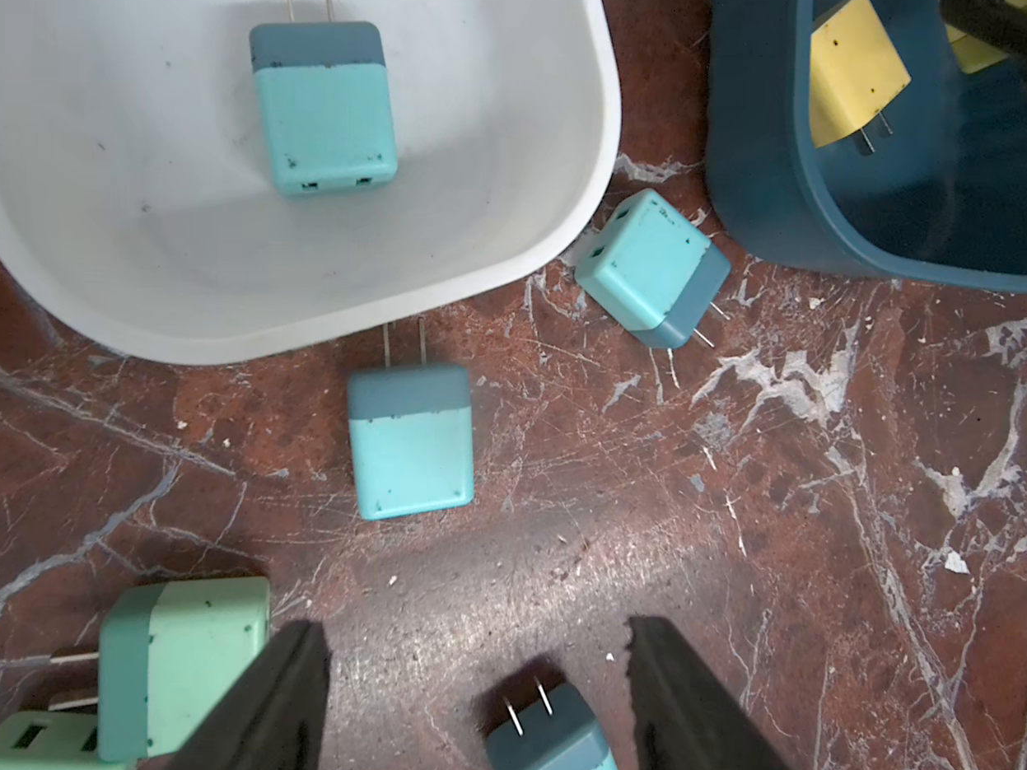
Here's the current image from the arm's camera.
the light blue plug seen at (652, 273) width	0.05 m
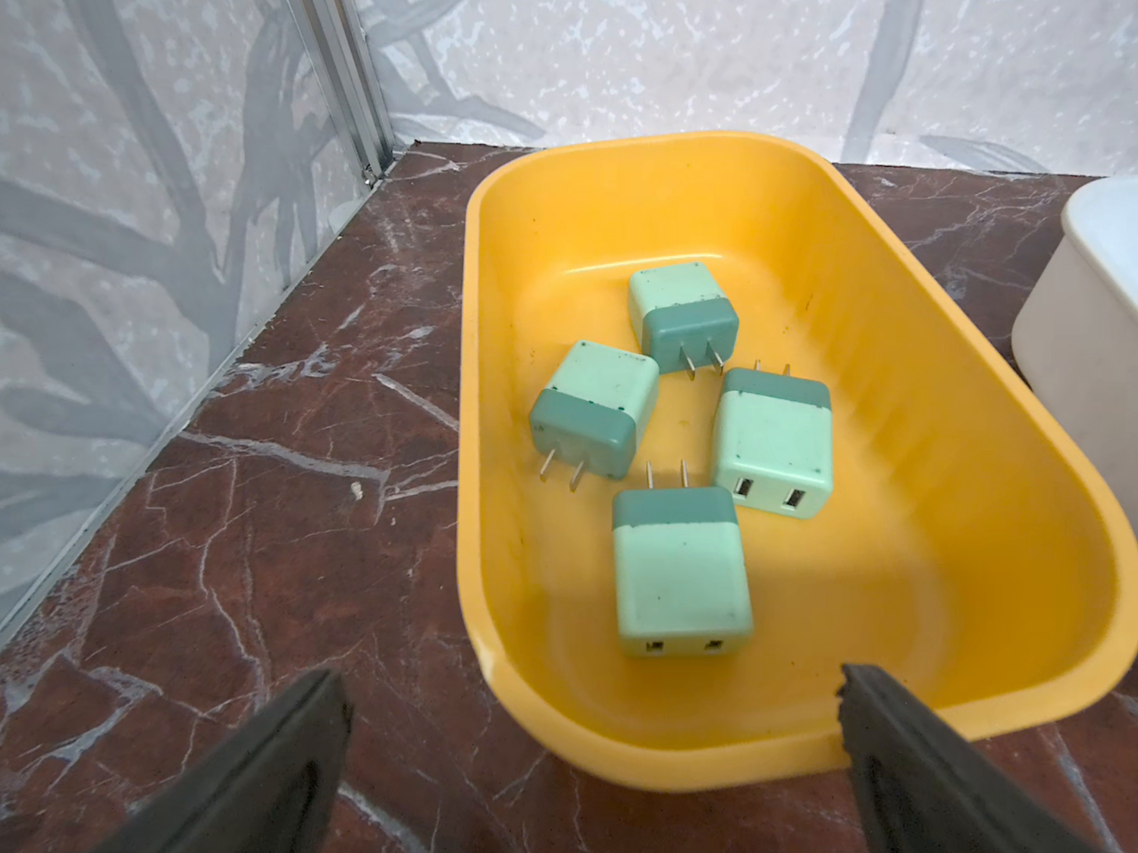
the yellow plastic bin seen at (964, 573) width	0.16 m
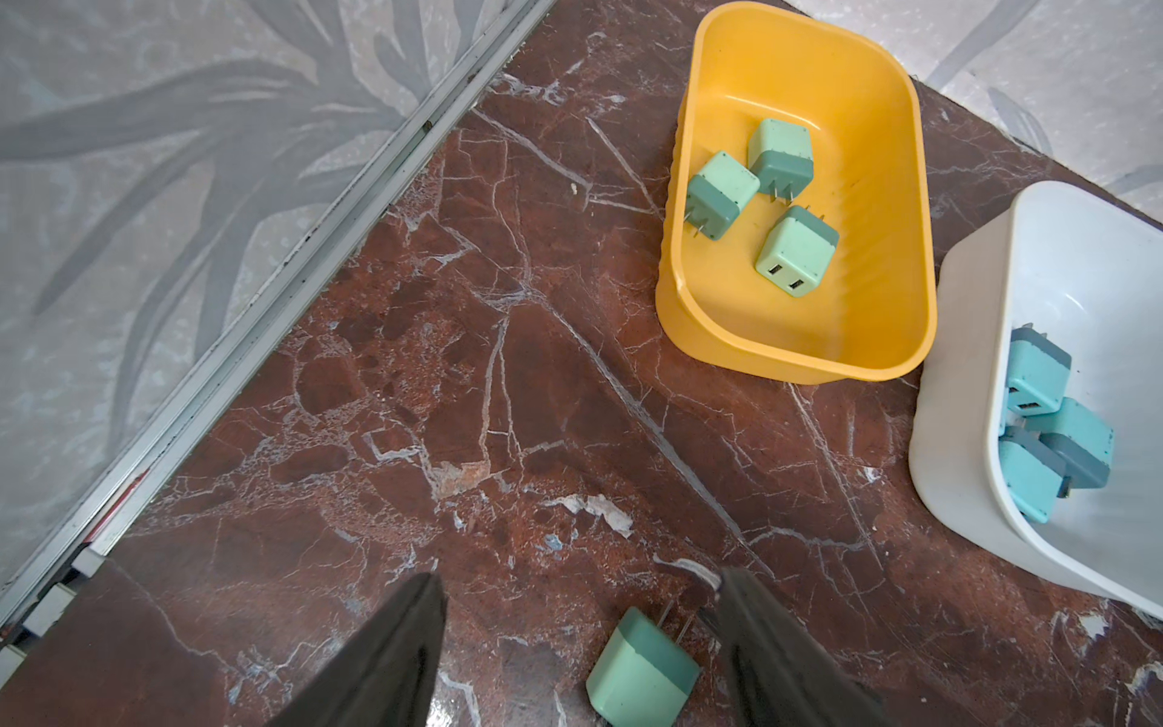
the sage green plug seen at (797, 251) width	0.04 m
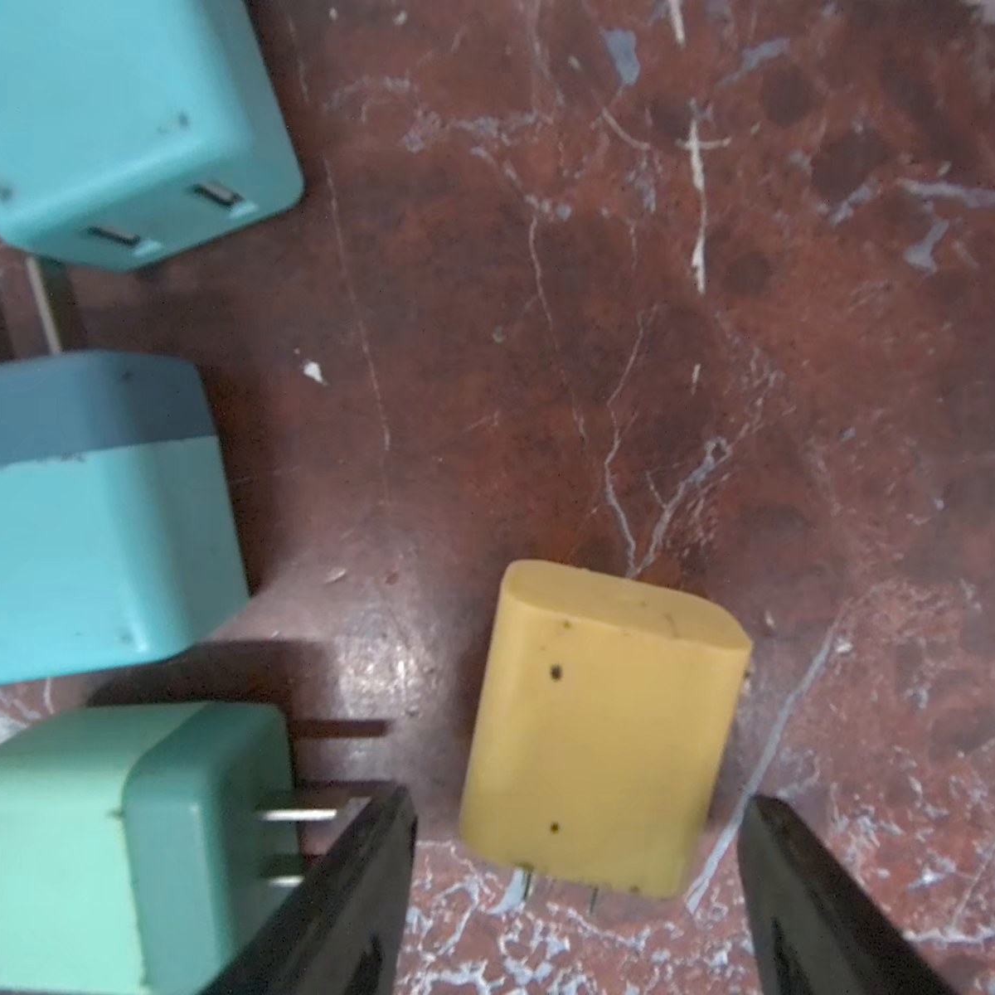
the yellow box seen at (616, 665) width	0.04 m
